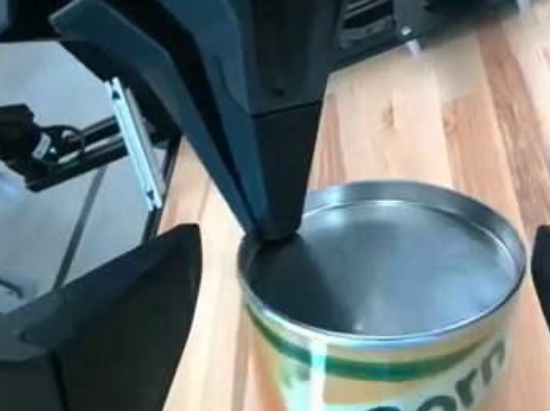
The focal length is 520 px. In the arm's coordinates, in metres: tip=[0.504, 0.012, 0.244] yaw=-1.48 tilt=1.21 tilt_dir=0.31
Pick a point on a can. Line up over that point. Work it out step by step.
Can: pixel (380, 295)
Where the gripper would land: (403, 287)
Error right in the picture ≈ -0.005 m
Error up in the picture ≈ -0.002 m
Picture right, in the arm's axes = (cos(yaw), sin(yaw)) = (cos(-1.48), sin(-1.48)) = (0.091, -0.996)
Picture up, in the arm's axes = (-sin(yaw), cos(yaw)) = (0.996, 0.091)
Move = error right × picture right + error up × picture up = -0.005 × (0.091, -0.996) + (-0.002) × (0.996, 0.091) = (-0.002, 0.005) m
New position = tip + move = (0.504, 0.012) + (-0.002, 0.005) = (0.502, 0.017) m
Distance to move = √((-0.002)² + 0.005²) = 0.005 m
Lined up already (within 0.02 m)? 0.005 < 0.02, so yes
